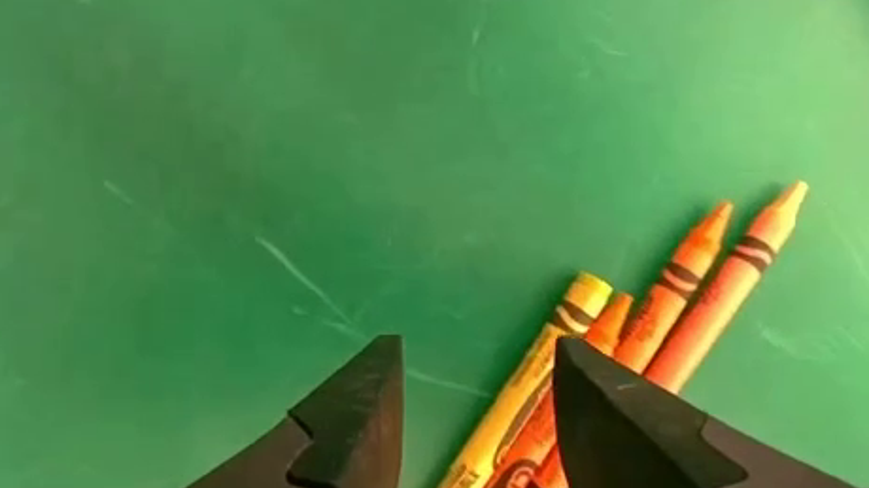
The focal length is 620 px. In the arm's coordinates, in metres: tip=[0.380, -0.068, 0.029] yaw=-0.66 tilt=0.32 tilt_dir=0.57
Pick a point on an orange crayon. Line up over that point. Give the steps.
Orange crayon: at (698, 330)
Spot straight below the gripper: (464, 337)
Offset right in the picture ≈ 0.056 m
Offset up in the picture ≈ 0.002 m
Picture right, in the arm's axes = (cos(yaw), sin(yaw)) = (cos(-0.66), sin(-0.66)) = (0.790, -0.613)
Picture up, in the arm's axes = (-sin(yaw), cos(yaw)) = (0.613, 0.790)
Move = offset right * picture right + offset up * picture up = 0.056 * (0.790, -0.613) + 0.002 * (0.613, 0.790) = (0.045, -0.033) m
Target = tip + move = (0.380, -0.068) + (0.045, -0.033) = (0.425, -0.101) m
Length of the move = sqrt(0.045^2 + (-0.033)^2) = 0.056 m
Already lined up (within 0.02 m)? 0.056 >= 0.02, so no
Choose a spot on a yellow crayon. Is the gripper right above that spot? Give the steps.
Yellow crayon: at (580, 305)
Spot straight below the gripper: (464, 337)
Offset right in the picture ≈ 0.027 m
Offset up in the picture ≈ 0.008 m
Picture right, in the arm's axes = (cos(yaw), sin(yaw)) = (cos(-0.66), sin(-0.66)) = (0.790, -0.613)
Picture up, in the arm's axes = (-sin(yaw), cos(yaw)) = (0.613, 0.790)
Move = offset right * picture right + offset up * picture up = 0.027 * (0.790, -0.613) + 0.008 * (0.613, 0.790) = (0.026, -0.010) m
Target = tip + move = (0.380, -0.068) + (0.026, -0.010) = (0.406, -0.078) m
Length of the move = sqrt(0.026^2 + (-0.010)^2) = 0.028 m
Lined up (within 0.02 m)? 0.028 >= 0.02, so no
